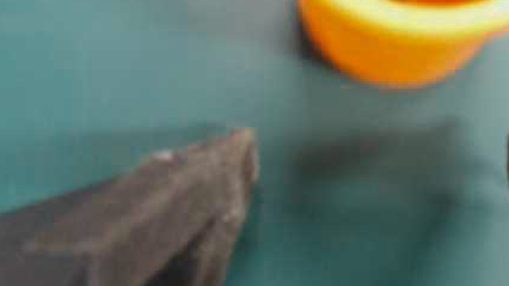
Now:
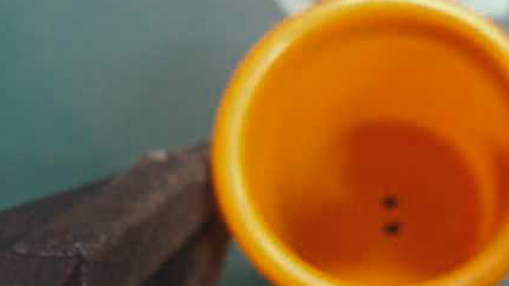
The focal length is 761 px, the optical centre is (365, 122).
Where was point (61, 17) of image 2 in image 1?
out of view
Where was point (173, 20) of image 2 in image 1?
out of view
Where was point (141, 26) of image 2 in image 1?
out of view
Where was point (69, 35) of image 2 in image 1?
out of view
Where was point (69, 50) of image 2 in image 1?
out of view
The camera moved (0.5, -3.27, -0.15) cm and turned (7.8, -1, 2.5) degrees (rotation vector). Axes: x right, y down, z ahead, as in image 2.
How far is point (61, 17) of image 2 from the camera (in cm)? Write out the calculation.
Match in image 1: out of view, so can't triangulate
Depth by eye ~ 20.0 cm
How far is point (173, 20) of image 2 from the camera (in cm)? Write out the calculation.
Match in image 1: out of view, so can't triangulate
Depth by eye ~ 20.1 cm
